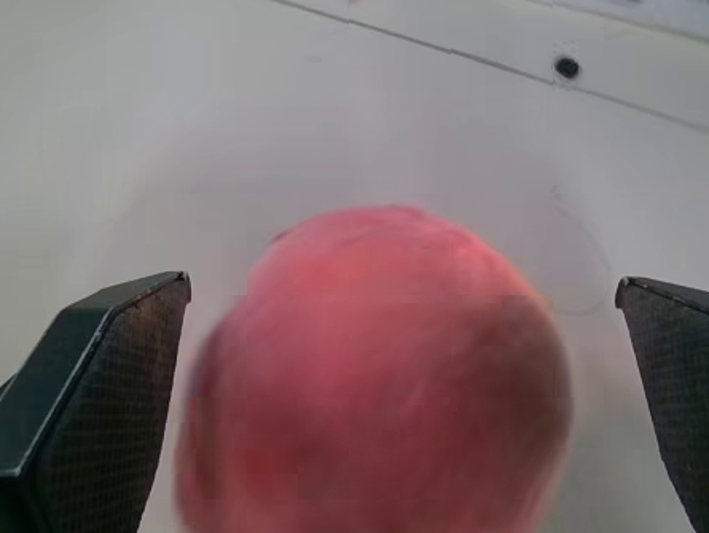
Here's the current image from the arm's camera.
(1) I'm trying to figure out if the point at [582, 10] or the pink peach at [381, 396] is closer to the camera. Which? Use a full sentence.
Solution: In this photo, of the point at [582, 10] and the pink peach at [381, 396], the one closer to the camera is the pink peach at [381, 396].
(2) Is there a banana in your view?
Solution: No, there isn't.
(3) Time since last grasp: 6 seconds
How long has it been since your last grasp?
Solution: It has been 6 seconds since my last grasp.
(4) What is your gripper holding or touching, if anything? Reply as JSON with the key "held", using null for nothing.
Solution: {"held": null}
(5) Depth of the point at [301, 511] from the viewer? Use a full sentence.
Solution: In camera coordinates, the point at [301, 511] has a depth of 83 millimeters.
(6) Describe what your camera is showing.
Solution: A blurry, rounded pinkish-red object is close to the camera between two dark gripper fingers, with a pale, whitish surface behind it.
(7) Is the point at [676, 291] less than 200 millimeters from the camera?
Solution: yep
